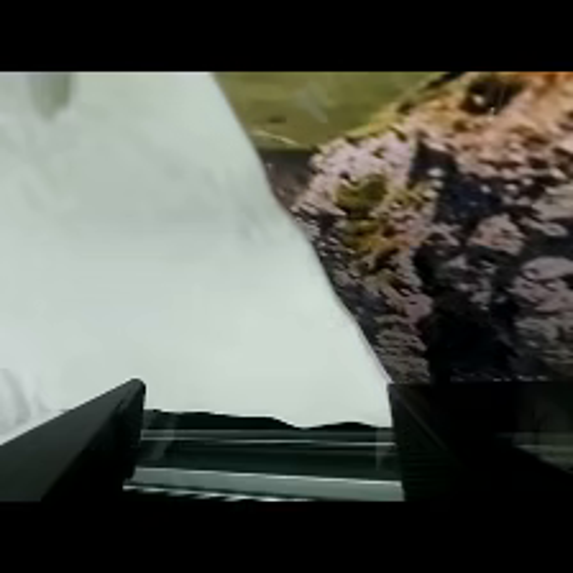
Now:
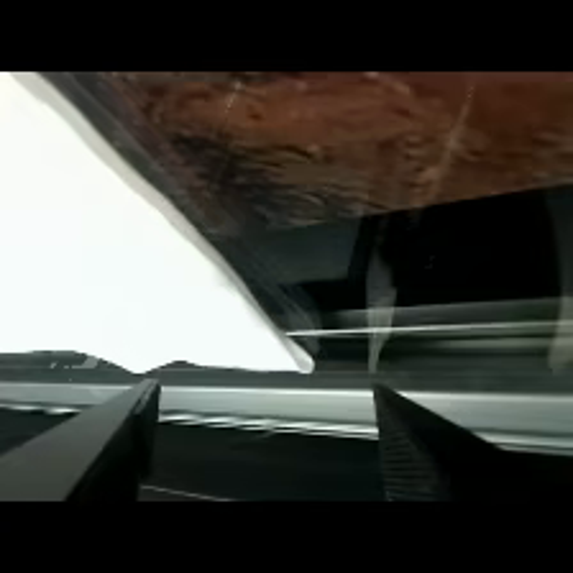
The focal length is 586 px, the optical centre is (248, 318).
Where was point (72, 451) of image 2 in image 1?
on the gripper
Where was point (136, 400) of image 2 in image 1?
on the gripper
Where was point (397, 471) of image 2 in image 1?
on the gripper
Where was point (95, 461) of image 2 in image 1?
on the gripper
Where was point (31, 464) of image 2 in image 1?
on the gripper
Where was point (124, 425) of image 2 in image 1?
on the gripper
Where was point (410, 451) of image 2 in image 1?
on the gripper
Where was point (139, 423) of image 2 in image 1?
on the gripper
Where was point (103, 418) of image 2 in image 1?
on the gripper
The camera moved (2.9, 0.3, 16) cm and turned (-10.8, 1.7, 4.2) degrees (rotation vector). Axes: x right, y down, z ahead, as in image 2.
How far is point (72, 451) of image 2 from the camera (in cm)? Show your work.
Same point in image 1: it moves with the camera, so can't triangulate
Depth ≈ 11.5 cm
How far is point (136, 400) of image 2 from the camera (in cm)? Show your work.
Same point in image 1: it moves with the camera, so can't triangulate
Depth ≈ 14.7 cm
